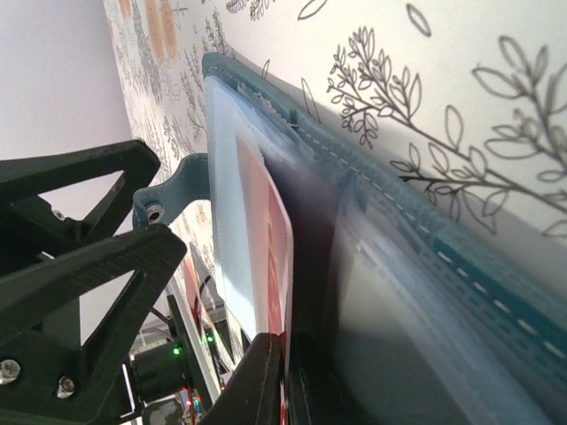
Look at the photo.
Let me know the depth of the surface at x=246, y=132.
The surface at x=246, y=132 sits 9.8 centimeters from the camera.
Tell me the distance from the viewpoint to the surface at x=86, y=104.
The surface at x=86, y=104 is at a depth of 56.6 centimeters.
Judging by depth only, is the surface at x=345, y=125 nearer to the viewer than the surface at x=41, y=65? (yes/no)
yes
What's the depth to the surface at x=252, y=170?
The camera sees the surface at x=252, y=170 at a depth of 9.8 centimeters.
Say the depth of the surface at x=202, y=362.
As far as I can tell, the surface at x=202, y=362 is 41.8 centimeters from the camera.
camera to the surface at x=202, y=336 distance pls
The surface at x=202, y=336 appears at a camera distance of 35.5 centimeters.
